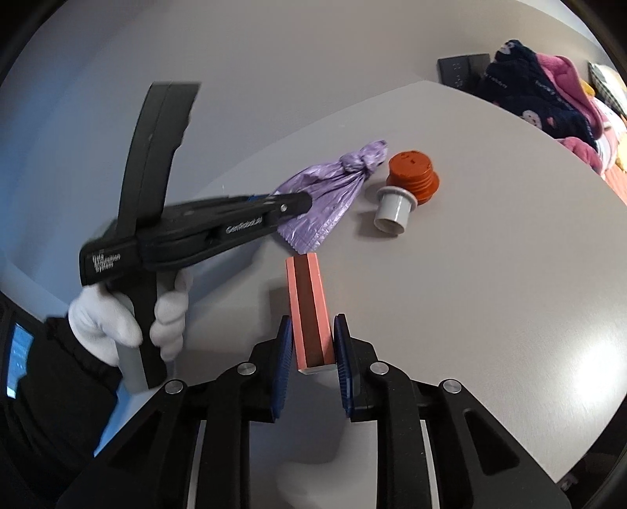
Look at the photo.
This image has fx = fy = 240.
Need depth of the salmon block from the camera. 11.9 cm
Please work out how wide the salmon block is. 1.8 cm
